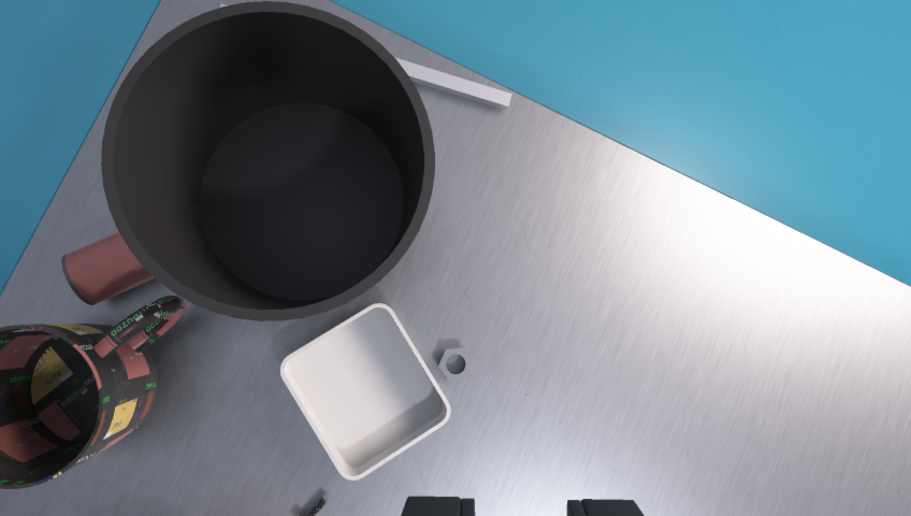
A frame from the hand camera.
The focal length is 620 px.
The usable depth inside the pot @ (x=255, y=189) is 0.114 m.
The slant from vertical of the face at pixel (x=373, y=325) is 90 deg.
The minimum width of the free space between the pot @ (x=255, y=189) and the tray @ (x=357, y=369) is 0.010 m.
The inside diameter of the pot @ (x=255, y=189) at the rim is 0.136 m.
